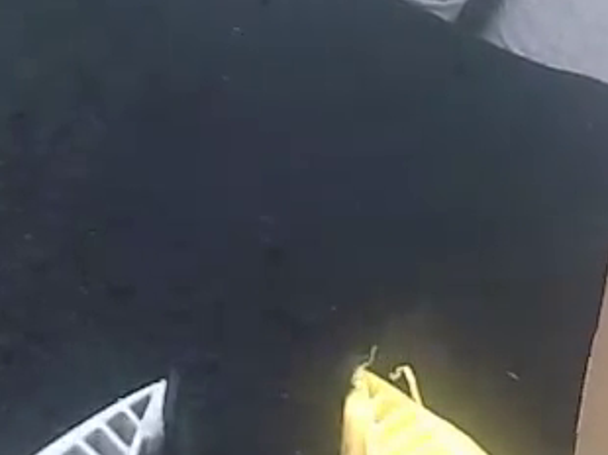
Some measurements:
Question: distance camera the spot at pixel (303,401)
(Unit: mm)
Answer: Somewhere near 249 millimetres.

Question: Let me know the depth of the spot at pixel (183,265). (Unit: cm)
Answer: About 26.9 centimetres.

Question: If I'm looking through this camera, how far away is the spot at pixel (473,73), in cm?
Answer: The spot at pixel (473,73) sits about 40.4 centimetres away.

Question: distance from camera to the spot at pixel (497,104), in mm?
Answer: Depth: 392 millimetres.

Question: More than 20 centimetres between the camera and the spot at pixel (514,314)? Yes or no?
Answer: Yes

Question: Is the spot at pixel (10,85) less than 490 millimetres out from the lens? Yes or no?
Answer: Yes

